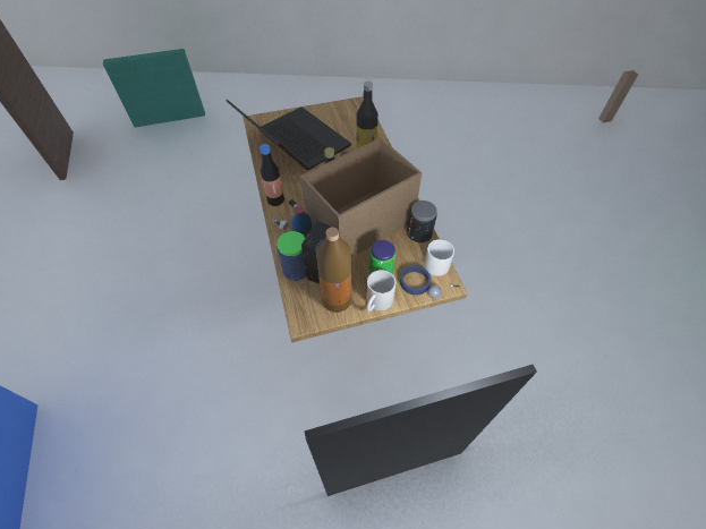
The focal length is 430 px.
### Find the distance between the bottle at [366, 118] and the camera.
Approximately 1.45 meters.

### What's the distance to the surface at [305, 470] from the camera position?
Maybe 1.70 meters.

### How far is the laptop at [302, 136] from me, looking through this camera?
It's about 1.68 meters away.

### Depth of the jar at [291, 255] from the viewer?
Its depth is about 1.20 meters.

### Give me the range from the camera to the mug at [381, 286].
It's roughly 1.27 meters from the lens.

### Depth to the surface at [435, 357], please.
Somewhere near 1.97 meters.

